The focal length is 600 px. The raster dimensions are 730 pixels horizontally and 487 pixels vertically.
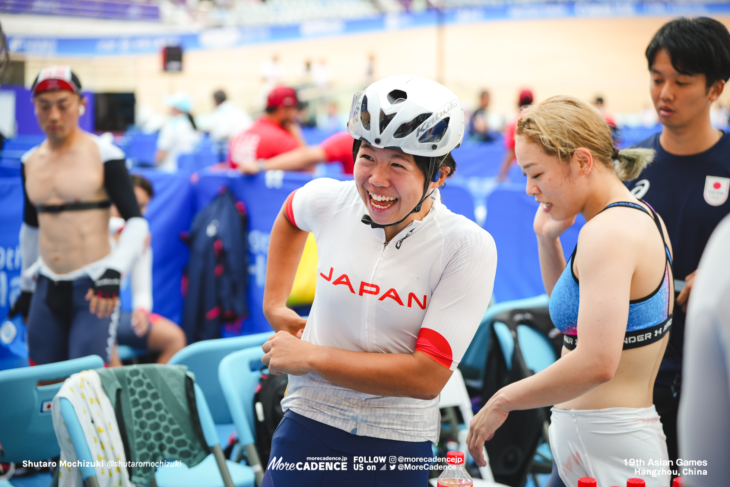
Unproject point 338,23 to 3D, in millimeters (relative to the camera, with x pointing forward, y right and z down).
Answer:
(24391, -1075, -8886)

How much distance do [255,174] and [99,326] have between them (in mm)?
1826

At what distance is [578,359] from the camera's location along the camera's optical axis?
1481 millimetres

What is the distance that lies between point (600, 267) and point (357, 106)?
2.41 feet

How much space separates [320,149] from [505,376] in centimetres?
216

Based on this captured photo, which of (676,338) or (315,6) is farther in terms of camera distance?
(315,6)

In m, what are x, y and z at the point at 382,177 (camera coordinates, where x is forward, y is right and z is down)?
(1.49, 0.04, -0.16)

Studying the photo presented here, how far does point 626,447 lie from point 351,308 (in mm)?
827

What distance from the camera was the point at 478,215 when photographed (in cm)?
581

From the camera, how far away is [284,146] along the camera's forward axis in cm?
482

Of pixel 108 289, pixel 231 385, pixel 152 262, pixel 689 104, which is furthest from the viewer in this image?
pixel 152 262

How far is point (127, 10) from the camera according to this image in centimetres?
3000

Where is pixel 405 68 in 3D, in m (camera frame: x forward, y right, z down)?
(25.88, 1.75, -7.50)

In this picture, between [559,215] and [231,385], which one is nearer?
[559,215]

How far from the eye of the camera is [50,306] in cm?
315

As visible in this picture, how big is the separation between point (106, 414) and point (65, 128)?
166cm

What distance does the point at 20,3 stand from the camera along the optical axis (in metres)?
25.7

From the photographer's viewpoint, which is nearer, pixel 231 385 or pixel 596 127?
pixel 596 127

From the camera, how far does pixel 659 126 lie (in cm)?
1484

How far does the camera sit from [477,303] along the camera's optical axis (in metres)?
1.49

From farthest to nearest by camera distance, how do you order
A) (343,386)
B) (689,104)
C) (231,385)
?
(231,385) → (689,104) → (343,386)

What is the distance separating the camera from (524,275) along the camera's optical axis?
4.57 meters

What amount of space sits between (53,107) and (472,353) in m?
2.66
